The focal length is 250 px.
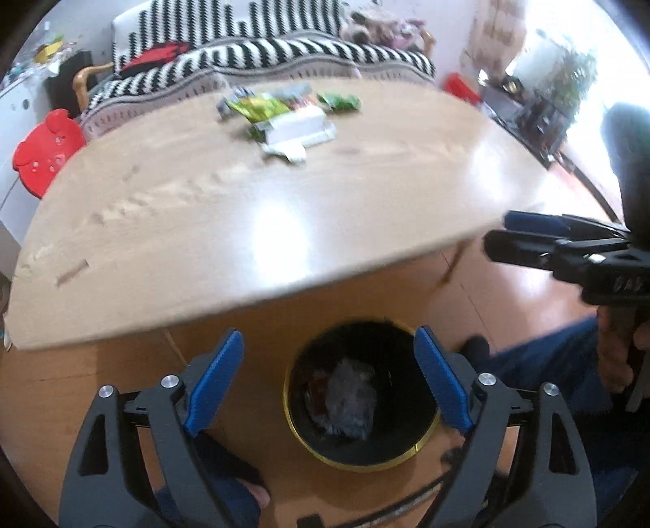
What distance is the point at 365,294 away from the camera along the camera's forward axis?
2.256 feet

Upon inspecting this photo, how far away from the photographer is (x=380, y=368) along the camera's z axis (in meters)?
0.495

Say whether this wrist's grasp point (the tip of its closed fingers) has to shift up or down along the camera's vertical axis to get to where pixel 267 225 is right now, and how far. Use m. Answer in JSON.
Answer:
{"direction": "up", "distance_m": 0.071}

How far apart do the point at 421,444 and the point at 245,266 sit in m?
0.345

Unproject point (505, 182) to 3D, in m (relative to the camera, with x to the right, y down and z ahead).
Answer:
(0.310, -0.140, 0.332)

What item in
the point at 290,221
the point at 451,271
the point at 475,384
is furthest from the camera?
the point at 451,271

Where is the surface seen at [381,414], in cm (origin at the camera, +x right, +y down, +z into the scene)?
(11.9, 32.5, 45.8)

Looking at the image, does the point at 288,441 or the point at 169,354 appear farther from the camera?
the point at 288,441

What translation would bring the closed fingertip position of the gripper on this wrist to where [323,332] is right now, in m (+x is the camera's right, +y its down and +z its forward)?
(-0.004, 0.066, 0.228)

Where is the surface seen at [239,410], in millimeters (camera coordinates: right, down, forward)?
(-204, 346, 490)

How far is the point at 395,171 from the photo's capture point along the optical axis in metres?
0.296

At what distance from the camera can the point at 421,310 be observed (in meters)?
0.672

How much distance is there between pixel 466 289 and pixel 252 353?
2.204 ft

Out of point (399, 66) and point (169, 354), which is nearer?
point (169, 354)

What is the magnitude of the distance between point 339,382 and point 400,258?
1.221ft

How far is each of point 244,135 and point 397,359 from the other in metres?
0.468

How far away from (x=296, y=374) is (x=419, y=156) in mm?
378

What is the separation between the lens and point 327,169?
0.284m

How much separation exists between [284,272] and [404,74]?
1193mm

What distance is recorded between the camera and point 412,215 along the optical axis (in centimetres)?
25.4

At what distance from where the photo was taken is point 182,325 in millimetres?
180

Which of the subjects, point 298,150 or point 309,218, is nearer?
point 309,218

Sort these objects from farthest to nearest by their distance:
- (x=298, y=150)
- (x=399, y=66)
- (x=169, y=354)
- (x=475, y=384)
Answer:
(x=399, y=66), (x=169, y=354), (x=298, y=150), (x=475, y=384)

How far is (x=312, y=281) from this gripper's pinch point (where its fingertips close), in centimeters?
7.6

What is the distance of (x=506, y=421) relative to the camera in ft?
0.154

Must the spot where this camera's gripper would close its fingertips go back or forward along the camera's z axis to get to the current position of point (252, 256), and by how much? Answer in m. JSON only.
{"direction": "forward", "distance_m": 0.079}

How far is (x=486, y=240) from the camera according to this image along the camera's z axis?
0.117m
